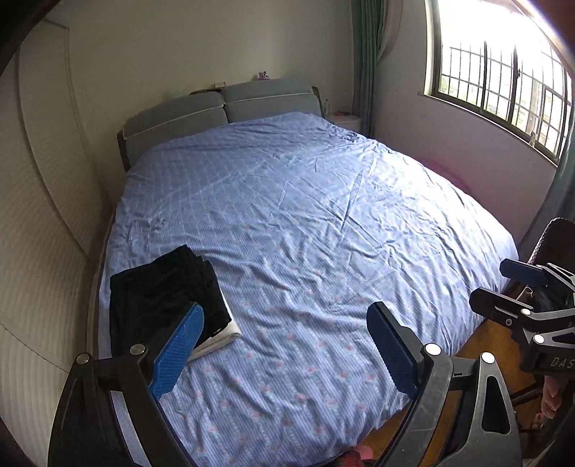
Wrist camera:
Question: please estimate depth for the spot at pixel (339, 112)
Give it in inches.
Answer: 86.5

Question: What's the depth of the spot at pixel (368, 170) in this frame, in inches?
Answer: 38.2

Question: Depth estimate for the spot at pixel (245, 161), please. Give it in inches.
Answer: 41.5

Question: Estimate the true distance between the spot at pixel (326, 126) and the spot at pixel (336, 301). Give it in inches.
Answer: 57.7

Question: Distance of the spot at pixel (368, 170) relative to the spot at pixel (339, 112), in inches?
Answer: 67.6

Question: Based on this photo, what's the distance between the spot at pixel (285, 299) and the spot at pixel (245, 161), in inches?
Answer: 31.6

